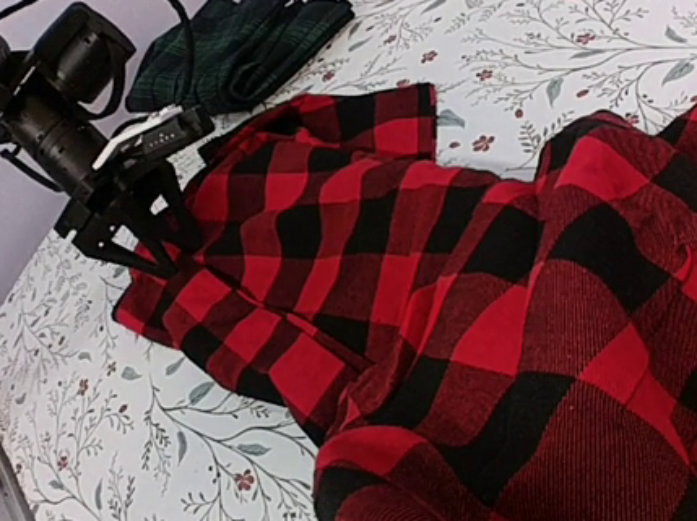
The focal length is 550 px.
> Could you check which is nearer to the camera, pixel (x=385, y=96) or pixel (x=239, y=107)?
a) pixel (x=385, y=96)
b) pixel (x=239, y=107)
a) pixel (x=385, y=96)
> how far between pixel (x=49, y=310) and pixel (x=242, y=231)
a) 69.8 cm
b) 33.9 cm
b) 33.9 cm
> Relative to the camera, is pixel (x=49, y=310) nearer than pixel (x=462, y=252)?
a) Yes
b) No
b) No
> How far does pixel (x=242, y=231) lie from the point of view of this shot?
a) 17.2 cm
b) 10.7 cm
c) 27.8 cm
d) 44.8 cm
d) 44.8 cm
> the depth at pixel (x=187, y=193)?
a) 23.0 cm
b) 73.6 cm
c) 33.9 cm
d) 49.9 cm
d) 49.9 cm
